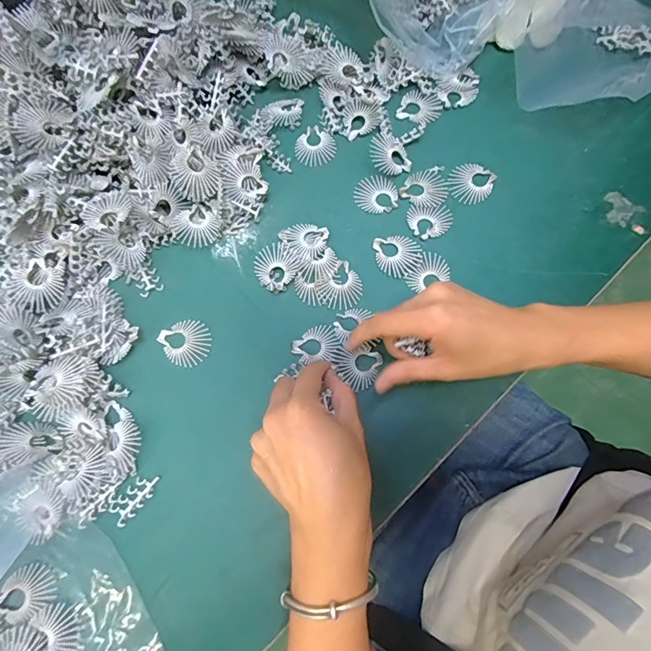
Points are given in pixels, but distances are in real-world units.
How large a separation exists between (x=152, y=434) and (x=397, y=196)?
0.303m

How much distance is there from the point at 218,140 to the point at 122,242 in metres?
0.125

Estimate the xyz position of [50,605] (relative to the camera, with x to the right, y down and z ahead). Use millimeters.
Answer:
(-202, 205, 302)

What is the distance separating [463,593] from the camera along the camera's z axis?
0.352m

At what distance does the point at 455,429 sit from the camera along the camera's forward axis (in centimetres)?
33.6

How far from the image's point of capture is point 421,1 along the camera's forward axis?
0.427 meters

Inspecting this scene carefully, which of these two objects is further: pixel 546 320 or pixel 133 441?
pixel 133 441

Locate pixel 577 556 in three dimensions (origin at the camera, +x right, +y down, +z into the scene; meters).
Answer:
(0.145, 0.133, 0.236)

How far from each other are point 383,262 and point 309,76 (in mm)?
209

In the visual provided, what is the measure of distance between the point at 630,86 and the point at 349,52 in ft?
0.972

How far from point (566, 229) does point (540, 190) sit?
0.149 feet

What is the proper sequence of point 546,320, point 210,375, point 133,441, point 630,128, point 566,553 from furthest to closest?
point 630,128 > point 210,375 > point 133,441 > point 546,320 > point 566,553

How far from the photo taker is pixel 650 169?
0.394m

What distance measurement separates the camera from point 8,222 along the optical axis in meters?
0.376

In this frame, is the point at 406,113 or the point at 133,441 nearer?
the point at 133,441

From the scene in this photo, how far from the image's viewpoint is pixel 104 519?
31.4 cm

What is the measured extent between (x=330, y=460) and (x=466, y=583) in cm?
21.3

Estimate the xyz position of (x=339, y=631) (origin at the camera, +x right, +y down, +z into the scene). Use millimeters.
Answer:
(8, 177, 237)

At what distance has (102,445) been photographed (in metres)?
0.326

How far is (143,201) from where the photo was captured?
1.187 feet

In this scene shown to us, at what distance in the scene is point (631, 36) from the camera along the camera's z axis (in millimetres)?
419

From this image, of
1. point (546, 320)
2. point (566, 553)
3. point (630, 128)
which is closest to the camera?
point (566, 553)
